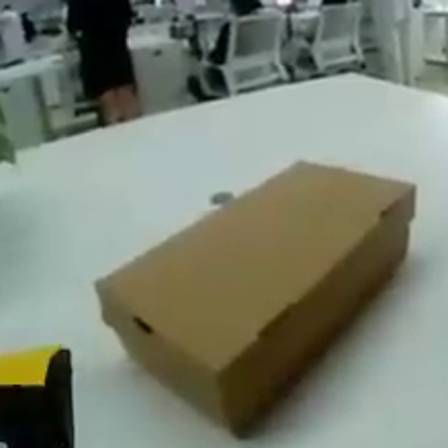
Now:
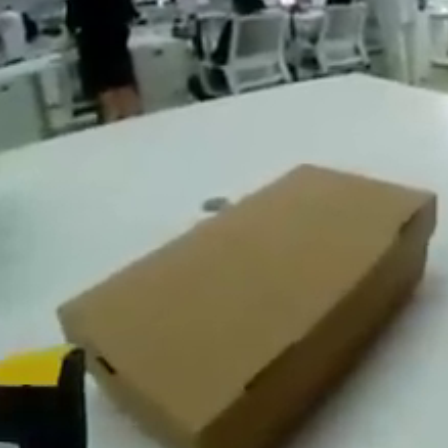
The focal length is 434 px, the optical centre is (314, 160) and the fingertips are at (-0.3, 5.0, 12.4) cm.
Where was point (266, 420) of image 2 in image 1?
[272, 369]
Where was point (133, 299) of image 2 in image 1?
[159, 274]
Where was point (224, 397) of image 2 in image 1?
[240, 341]
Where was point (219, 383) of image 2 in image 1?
[234, 334]
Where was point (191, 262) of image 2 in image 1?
[203, 246]
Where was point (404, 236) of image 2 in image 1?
[385, 220]
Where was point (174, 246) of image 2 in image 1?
[187, 234]
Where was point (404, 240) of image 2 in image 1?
[385, 223]
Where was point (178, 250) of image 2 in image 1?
[191, 237]
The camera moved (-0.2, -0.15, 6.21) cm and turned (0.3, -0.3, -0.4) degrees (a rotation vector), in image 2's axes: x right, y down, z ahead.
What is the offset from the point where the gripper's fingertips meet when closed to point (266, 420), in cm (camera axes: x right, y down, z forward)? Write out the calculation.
Match in image 1: (272, 369)
Lens distortion: too large to triangulate
Depth by eye: about 22.3 cm
Right of the camera: about -2.8 cm
Down from the camera: about 15.4 cm
From the fingertips = (right, down, depth) - fingertips = (-2.8, 15.4, 22.3) - (-0.3, 5.0, 12.4) = (-2.5, 10.4, 9.9) cm
Between the fingers? no
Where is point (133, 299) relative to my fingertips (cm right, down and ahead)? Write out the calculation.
Match in image 1: (159, 274)
Lens distortion: too large to triangulate
Depth by eye: about 26.6 cm
Right of the camera: about -12.3 cm
Down from the camera: about 9.5 cm
From the fingertips = (right, down, depth) - fingertips = (-12.3, 9.5, 26.6) - (-0.3, 5.0, 12.4) = (-12.0, 4.5, 14.2) cm
Between the fingers? no
